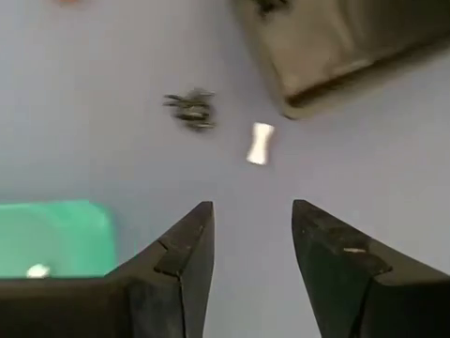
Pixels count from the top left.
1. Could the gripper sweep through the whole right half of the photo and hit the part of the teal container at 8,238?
no
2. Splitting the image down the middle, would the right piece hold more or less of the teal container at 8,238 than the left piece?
less
